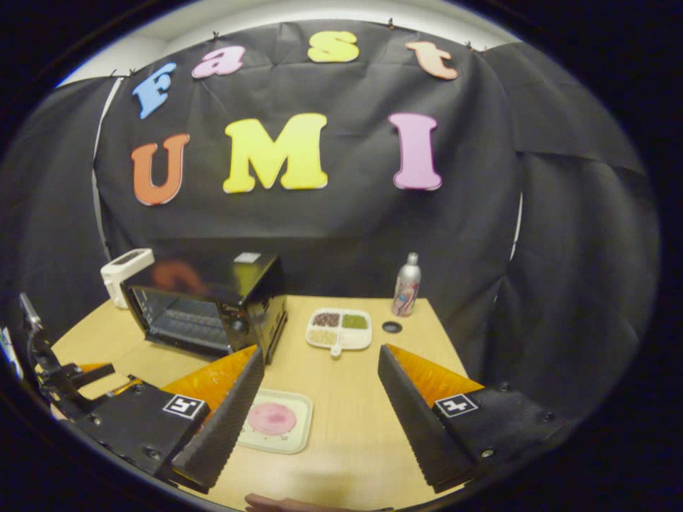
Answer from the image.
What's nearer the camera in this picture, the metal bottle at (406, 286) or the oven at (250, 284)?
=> The oven.
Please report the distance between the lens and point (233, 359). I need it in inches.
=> 4.3 inches.
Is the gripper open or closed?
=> The gripper is open.
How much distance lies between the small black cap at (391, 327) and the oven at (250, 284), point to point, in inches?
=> 15.3 inches.
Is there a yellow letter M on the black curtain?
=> Yes, a yellow letter M is on the black curtain.
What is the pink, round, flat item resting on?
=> A pale tray
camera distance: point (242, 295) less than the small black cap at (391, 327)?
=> Yes.
